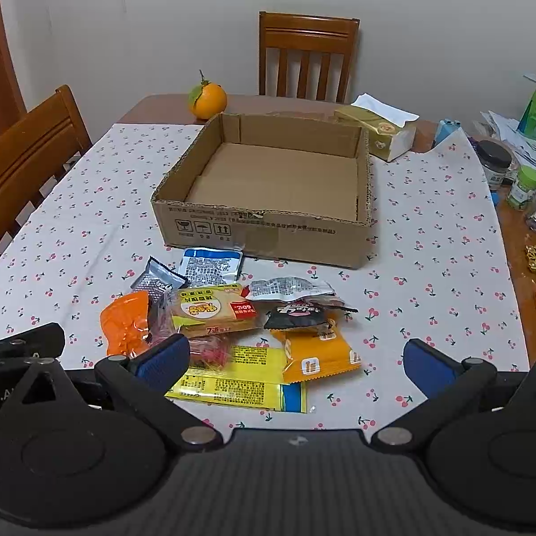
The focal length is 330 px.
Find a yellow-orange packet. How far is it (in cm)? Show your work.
Pixel: (315, 356)
Edge pixels: (312, 332), (322, 377)
Apparent size = sqrt((322 - 312)^2 + (377 - 332)^2) = 46 px
Physical size: about 4.2 cm
Depth = focal length * physical size / apparent size = 330 * 4.2 / 46 = 30.1 cm
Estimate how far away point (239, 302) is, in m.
0.332
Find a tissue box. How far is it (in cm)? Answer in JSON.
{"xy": [389, 140], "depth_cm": 53.1}
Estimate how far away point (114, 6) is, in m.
0.992
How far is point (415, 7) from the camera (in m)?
0.938
